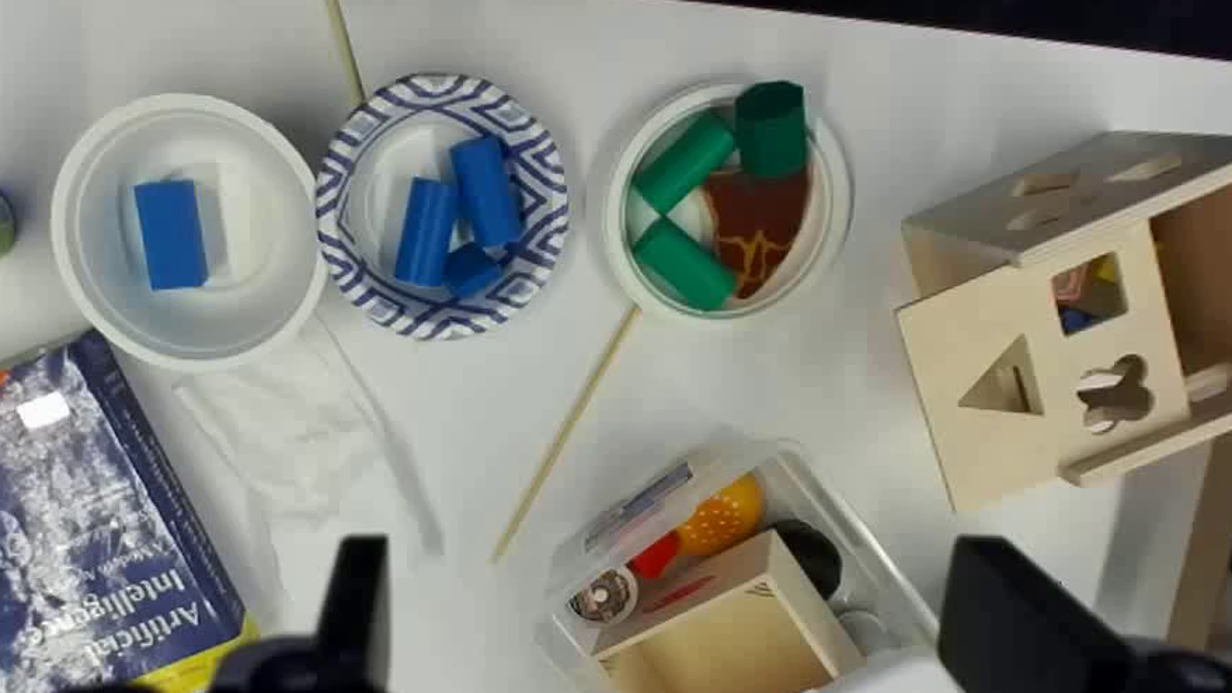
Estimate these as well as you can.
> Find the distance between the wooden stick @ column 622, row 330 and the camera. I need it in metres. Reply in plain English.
Along the camera's viewing axis, the wooden stick @ column 622, row 330 is 0.674 m out.
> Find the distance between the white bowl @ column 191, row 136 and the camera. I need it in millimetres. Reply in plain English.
Looking through the camera, the white bowl @ column 191, row 136 is about 606 mm away.
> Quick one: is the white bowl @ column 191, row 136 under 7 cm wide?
no
